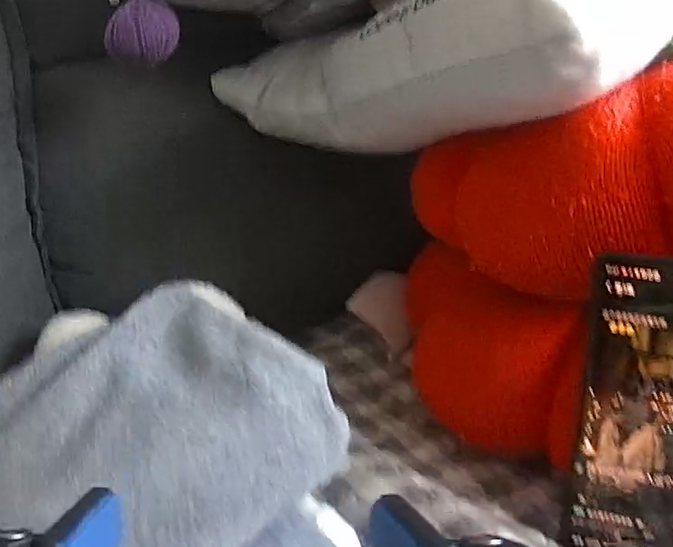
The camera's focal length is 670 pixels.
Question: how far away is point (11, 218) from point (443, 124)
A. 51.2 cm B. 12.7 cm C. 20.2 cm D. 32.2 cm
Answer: D

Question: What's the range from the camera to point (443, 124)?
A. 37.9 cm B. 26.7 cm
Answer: A

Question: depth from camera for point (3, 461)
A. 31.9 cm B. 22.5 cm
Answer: B

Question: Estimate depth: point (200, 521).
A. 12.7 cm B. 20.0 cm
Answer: B

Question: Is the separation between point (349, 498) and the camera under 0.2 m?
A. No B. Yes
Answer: A

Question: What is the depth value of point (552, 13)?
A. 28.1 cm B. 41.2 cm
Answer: A

